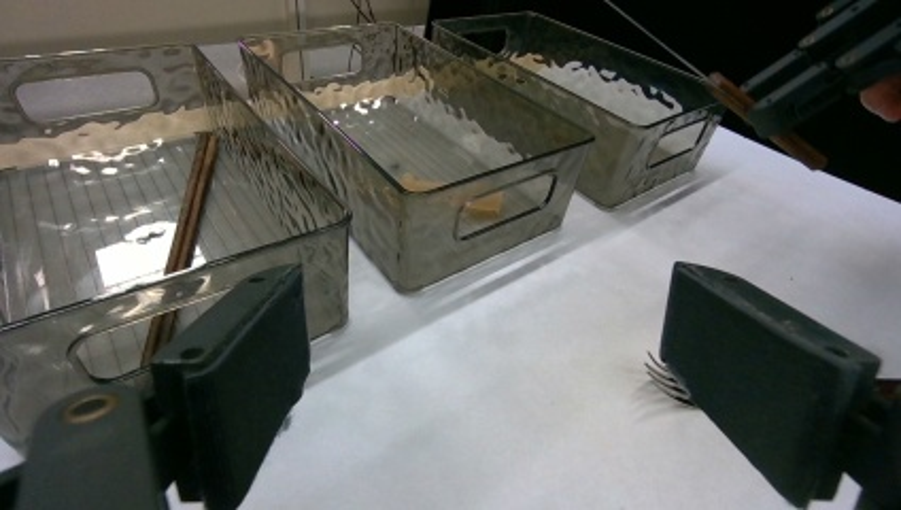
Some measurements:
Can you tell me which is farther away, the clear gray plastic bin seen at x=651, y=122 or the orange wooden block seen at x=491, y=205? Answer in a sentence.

Of the clear gray plastic bin seen at x=651, y=122 and the orange wooden block seen at x=491, y=205, the one with the larger depth is the clear gray plastic bin.

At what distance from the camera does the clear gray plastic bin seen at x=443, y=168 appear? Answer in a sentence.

The camera sees the clear gray plastic bin seen at x=443, y=168 at a depth of 399 millimeters.

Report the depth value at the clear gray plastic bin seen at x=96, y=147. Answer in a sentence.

The clear gray plastic bin seen at x=96, y=147 sits 358 millimeters from the camera.

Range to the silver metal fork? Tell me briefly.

The silver metal fork sits 261 millimeters from the camera.

